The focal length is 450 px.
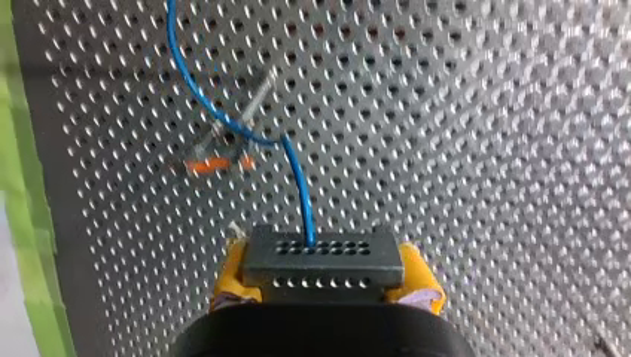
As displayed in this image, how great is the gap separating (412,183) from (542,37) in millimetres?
144

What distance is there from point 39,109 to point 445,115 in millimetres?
334

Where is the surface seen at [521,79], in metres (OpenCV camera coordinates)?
(0.153, -0.084, 0.338)

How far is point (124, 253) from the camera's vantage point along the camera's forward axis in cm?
43.7

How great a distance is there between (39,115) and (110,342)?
0.845ft

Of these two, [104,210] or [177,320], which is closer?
[104,210]

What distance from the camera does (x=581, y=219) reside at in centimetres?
38.8

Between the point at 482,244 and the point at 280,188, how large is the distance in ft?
0.622

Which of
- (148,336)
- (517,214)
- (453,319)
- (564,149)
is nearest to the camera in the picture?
(564,149)

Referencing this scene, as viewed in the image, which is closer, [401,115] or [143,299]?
[401,115]

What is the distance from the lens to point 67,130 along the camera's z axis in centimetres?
38.5

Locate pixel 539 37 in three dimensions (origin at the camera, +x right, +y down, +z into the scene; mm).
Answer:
(160, -111, 325)

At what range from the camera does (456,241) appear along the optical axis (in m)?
0.408

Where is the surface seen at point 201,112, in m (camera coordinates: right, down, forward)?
(-0.095, -0.065, 0.367)

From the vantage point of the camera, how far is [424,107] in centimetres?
35.3

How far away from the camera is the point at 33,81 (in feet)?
1.193

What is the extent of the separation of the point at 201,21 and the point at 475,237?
0.955 feet

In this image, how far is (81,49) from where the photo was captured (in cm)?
34.9

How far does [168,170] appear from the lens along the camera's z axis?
0.393 metres

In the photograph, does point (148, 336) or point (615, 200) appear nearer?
point (615, 200)

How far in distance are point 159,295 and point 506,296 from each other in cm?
34.3

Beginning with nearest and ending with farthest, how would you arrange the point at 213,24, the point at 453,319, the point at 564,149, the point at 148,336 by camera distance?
the point at 213,24 < the point at 564,149 < the point at 453,319 < the point at 148,336

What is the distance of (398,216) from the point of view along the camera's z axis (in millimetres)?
399
